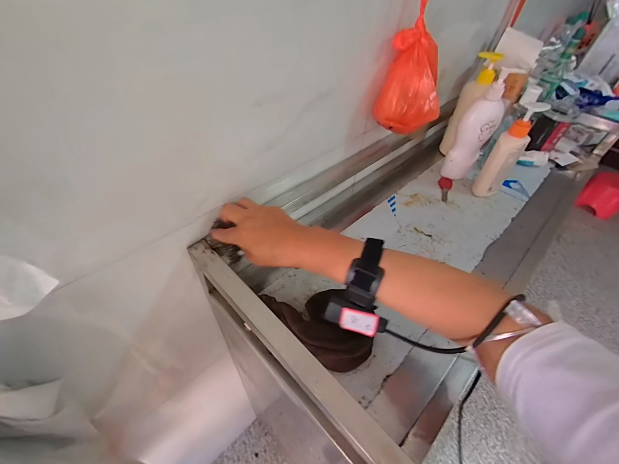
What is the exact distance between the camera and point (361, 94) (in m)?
0.473

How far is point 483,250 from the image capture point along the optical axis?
50.4 centimetres

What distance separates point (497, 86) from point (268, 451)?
134.8cm

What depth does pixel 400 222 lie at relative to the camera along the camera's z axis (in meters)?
0.555

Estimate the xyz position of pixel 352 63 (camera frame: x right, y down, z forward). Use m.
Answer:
(0.063, -0.245, 0.415)

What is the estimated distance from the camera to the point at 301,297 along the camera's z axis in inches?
17.00

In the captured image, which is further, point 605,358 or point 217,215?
point 217,215

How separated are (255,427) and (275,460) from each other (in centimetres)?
13.6

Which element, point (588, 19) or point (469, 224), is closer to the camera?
point (469, 224)

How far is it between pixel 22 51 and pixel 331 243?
300 millimetres

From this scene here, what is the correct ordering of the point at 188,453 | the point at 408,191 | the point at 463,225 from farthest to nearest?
1. the point at 188,453
2. the point at 408,191
3. the point at 463,225

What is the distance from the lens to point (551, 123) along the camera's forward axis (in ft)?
2.147

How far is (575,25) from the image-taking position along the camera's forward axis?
2.825ft

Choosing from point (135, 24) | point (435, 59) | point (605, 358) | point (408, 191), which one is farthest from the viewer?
point (408, 191)

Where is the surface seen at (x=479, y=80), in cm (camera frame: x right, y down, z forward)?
(35.1, -31.4, 59.2)

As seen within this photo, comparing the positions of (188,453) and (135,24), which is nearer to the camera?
(135,24)

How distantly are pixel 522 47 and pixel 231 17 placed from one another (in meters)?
0.674

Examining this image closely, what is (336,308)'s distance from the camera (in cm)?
32.7

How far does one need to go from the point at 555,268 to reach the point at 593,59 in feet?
3.695

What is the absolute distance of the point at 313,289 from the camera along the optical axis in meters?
0.438

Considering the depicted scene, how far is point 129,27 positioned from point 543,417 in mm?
459

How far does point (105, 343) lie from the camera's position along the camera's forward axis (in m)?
0.369

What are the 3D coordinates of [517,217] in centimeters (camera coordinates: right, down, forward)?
(41.1, -2.8, 56.6)
